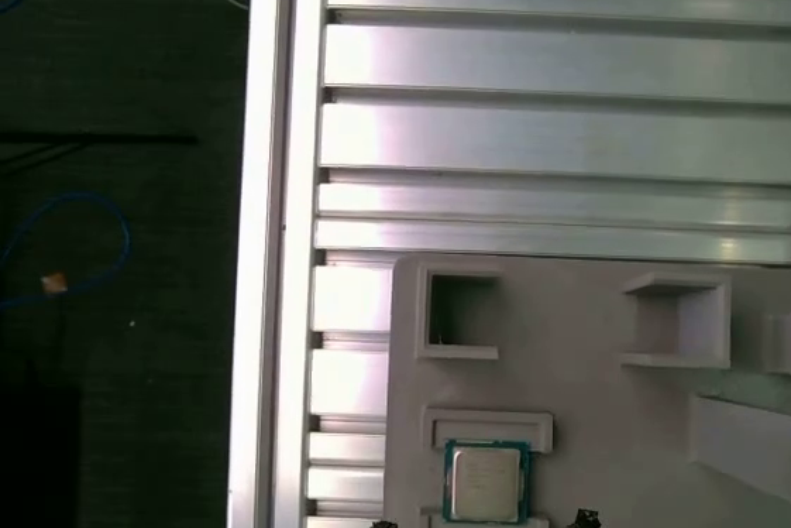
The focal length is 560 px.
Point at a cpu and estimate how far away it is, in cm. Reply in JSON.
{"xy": [488, 482], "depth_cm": 24.6}
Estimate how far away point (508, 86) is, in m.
0.273
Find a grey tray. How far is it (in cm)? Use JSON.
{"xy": [592, 442], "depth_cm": 26.1}
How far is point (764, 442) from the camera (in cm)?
20.4
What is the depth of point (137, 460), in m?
1.116
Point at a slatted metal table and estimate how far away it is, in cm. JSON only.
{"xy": [564, 133], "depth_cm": 27.2}
